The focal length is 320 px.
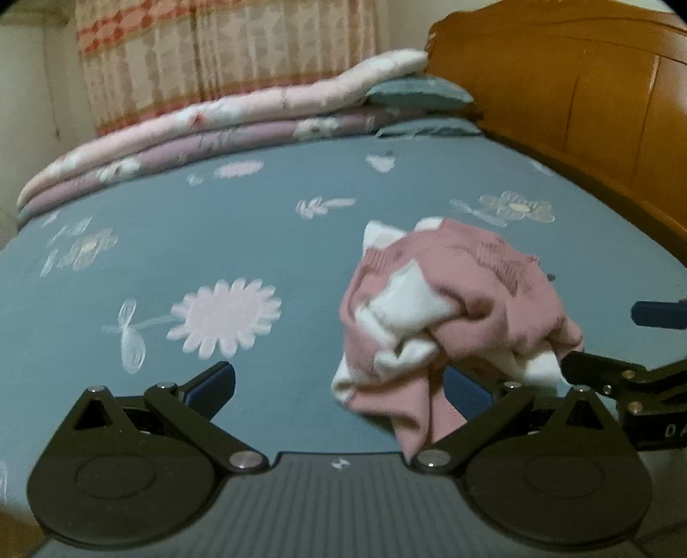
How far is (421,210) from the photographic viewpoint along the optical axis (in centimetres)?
57.3

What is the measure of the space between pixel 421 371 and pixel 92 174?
134.8cm

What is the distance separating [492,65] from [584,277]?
3.421 ft

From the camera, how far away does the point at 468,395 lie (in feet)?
0.384

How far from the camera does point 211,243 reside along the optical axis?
20.52 inches

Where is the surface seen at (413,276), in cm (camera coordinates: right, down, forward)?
(6.1, -1.1, 26.3)

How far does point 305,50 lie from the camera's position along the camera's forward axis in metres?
1.942

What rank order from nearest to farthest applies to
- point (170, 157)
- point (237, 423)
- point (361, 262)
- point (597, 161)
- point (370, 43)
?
point (237, 423), point (361, 262), point (597, 161), point (170, 157), point (370, 43)

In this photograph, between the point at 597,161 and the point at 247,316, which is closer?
the point at 247,316

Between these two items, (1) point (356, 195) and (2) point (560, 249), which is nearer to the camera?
(2) point (560, 249)

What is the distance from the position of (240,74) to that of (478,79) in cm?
178.3

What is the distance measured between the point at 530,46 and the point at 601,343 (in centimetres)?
104.7

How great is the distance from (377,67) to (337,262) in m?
0.906

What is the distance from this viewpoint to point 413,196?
619 mm

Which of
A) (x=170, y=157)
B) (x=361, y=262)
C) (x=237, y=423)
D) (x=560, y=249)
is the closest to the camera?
(x=237, y=423)

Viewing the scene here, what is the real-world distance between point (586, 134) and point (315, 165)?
2.545 ft

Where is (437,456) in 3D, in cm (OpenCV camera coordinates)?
(2.1, 3.5, 5.9)

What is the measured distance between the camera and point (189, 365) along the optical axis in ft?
1.044

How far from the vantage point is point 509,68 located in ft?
2.745

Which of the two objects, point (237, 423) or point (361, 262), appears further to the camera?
point (361, 262)

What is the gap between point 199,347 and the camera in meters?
0.338

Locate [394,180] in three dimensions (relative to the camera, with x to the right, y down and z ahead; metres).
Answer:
(0.122, -0.249, 0.691)

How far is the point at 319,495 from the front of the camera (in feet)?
0.156
